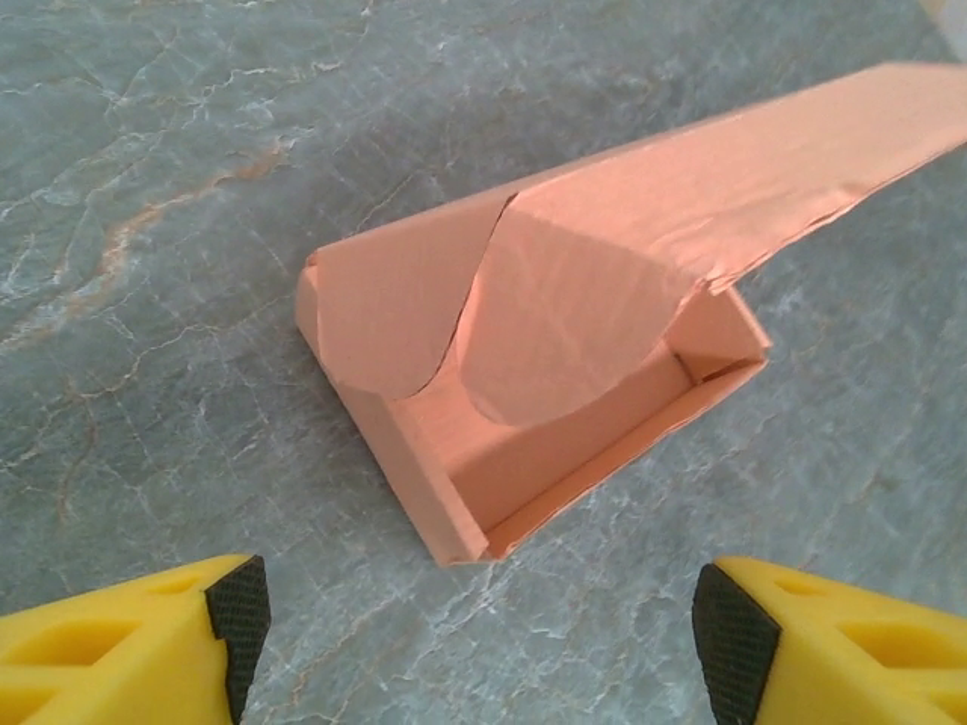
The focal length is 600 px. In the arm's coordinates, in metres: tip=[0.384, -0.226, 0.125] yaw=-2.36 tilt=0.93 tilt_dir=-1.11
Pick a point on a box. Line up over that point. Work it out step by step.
Box: at (574, 379)
Where the gripper would land: (353, 605)
Gap right in the image ~ 0.003 m
Gap up in the image ~ 0.025 m
Image right, in the arm's axes = (cos(yaw), sin(yaw)) = (cos(-2.36), sin(-2.36)) = (-0.710, -0.704)
Image up, in the arm's axes = (-sin(yaw), cos(yaw)) = (0.704, -0.710)
Move = gap right * image right + gap up * image up = 0.003 * (-0.710, -0.704) + 0.025 * (0.704, -0.710) = (0.015, -0.020) m
Goal = tip + move = (0.384, -0.226) + (0.015, -0.020) = (0.399, -0.246) m
Length of the move = sqrt(0.015**2 + (-0.020)**2) = 0.025 m
Already lined up (within 0.02 m)? 0.025 >= 0.02, so no
